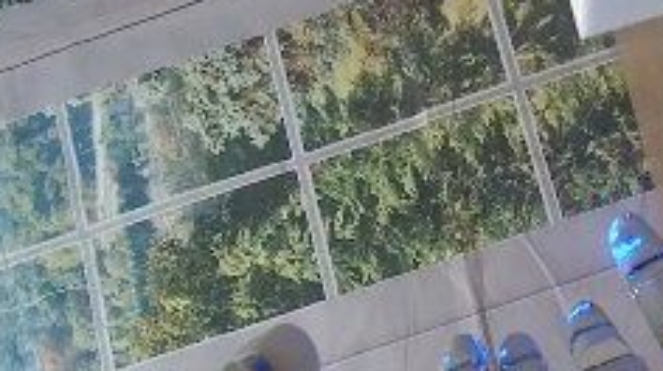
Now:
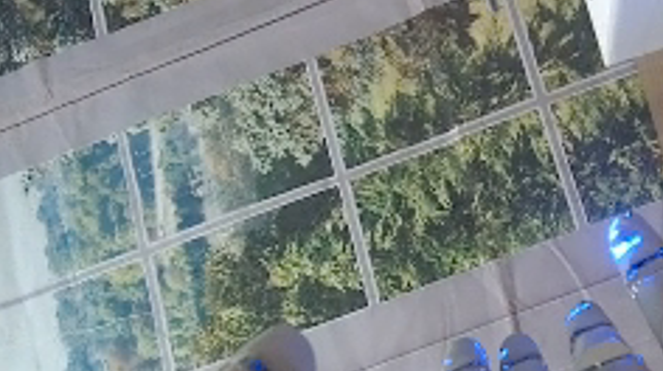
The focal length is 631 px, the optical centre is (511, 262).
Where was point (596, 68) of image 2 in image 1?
[575, 52]
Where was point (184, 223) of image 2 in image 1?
[126, 205]
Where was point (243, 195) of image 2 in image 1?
[192, 176]
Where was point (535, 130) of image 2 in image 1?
[508, 117]
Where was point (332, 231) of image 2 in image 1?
[289, 218]
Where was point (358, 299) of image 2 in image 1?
[314, 291]
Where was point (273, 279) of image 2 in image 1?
[224, 268]
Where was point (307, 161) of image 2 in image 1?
[263, 142]
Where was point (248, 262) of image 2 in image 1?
[196, 249]
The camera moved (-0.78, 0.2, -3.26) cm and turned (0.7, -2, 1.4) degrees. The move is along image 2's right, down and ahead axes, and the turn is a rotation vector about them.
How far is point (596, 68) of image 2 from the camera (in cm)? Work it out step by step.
In image 1: (575, 52)
Lens distortion: small, but non-square pixels can throw off triangulation
Depth by eye ≈ 56.6 cm
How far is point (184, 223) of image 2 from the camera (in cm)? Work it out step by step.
In image 1: (126, 205)
Lens distortion: small
Without the rotation = (126, 205) rotated by (-0.7, 2, -1.4) degrees = (155, 223)
Shift in x = 155 − 184 = -29 px
Pixels from centre = 155 − 511 = -356 px
Depth = (focal length × move right − pixels from centre × move ahead) / shift = (631 × (-0.78) − (-356) × (-3.26)) / (-29) = (-492.18 − 1160.56) / (-29) = -1652.74 / (-29) = 57.0 cm
